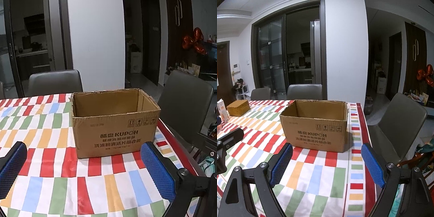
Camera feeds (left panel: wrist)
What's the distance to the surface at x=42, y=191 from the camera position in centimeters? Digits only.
28
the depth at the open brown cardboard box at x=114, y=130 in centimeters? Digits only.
35
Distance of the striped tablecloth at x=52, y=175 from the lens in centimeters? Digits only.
33
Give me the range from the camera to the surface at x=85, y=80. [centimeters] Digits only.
157
